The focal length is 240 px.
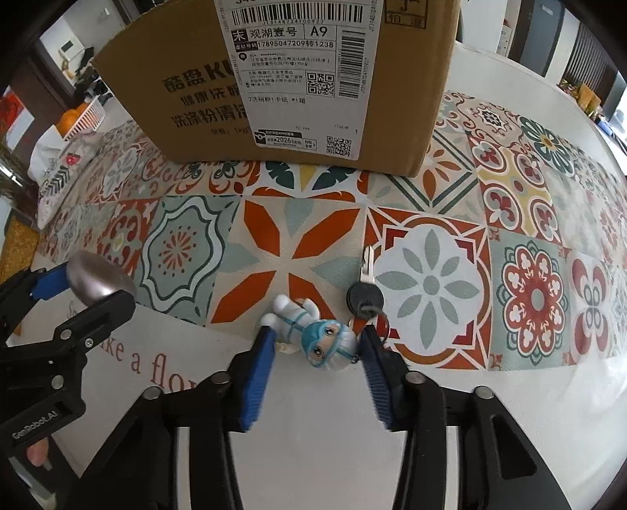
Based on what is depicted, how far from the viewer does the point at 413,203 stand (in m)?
0.152

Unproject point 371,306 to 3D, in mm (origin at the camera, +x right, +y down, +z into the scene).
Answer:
(30, 20, 131)

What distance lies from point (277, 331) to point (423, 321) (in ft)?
0.270

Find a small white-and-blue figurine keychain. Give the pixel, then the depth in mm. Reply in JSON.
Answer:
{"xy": [314, 334], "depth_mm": 110}

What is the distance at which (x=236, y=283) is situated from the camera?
0.493ft

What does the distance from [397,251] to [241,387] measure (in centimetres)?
11.5

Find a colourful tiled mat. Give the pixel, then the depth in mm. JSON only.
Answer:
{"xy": [431, 279], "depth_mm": 135}

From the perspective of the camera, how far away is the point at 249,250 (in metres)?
0.156

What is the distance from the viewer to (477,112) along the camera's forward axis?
0.178 m

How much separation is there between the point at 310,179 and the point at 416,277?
10.1 centimetres

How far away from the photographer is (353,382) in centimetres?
12.3

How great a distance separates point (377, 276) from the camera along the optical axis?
5.50 inches

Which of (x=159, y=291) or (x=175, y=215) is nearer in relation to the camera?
(x=159, y=291)

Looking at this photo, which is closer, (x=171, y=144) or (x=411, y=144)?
(x=411, y=144)

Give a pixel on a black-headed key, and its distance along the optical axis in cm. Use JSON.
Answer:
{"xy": [366, 290], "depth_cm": 13.2}

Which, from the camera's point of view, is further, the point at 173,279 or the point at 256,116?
the point at 173,279

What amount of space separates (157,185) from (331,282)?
7.94 inches

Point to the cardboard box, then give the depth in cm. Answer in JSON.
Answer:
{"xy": [298, 79], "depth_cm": 9.6}

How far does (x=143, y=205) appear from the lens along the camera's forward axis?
0.191 m

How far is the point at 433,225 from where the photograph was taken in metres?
0.145

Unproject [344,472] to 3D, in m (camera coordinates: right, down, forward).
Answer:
(0.016, 0.120, 0.105)
